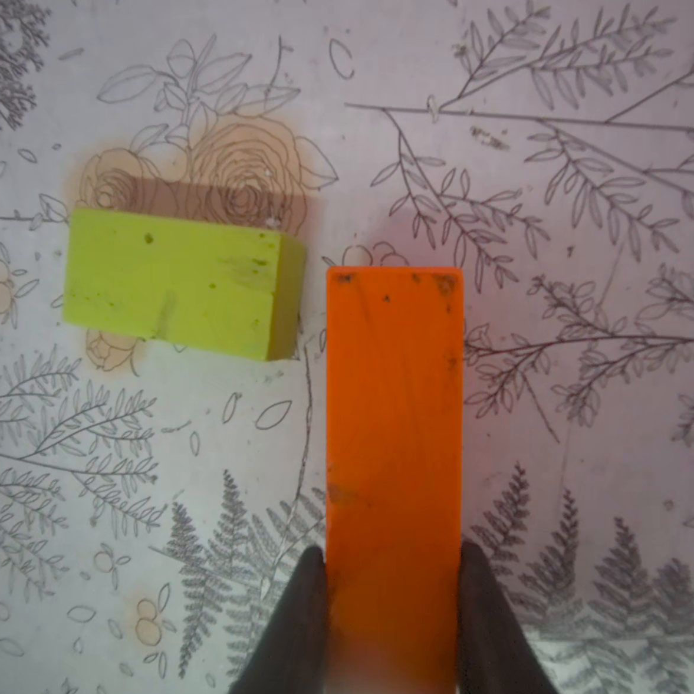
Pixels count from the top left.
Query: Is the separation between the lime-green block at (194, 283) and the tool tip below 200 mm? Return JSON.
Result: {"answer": true}
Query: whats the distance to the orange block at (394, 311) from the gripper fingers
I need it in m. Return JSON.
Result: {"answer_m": 0.060}
